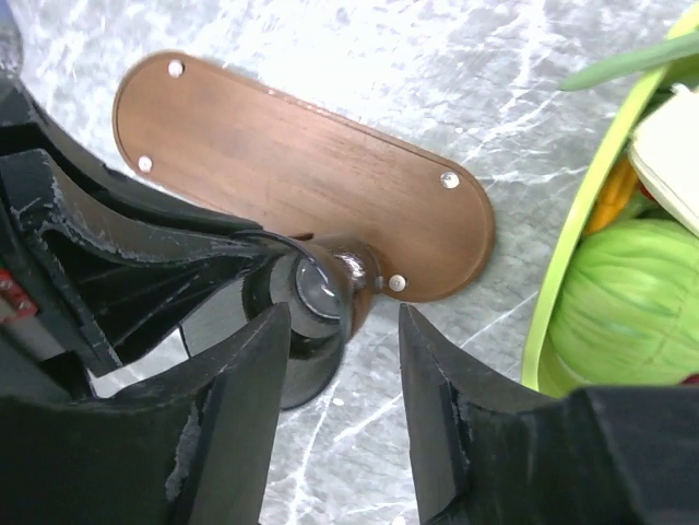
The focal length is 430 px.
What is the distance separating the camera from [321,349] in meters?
0.231

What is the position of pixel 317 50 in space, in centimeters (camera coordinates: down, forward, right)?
(-16.0, 32.8, -3.1)

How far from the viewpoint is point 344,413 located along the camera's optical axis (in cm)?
34.3

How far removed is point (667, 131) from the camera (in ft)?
0.660

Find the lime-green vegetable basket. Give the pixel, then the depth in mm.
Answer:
[557, 295], 236 mm

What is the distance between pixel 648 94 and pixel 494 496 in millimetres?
231

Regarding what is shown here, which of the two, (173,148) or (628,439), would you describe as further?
(173,148)

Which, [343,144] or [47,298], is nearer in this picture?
[47,298]

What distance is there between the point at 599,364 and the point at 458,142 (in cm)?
17.3

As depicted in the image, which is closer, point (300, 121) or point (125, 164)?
point (300, 121)

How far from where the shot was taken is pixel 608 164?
0.716 ft

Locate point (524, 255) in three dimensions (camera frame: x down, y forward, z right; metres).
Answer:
(-0.004, 0.306, 0.119)

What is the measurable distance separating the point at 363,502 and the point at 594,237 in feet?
0.876

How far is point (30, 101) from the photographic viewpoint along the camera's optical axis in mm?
111

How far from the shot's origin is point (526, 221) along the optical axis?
0.304m

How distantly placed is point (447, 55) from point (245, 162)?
166 mm

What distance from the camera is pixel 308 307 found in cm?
26.2

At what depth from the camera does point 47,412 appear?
4.0 centimetres
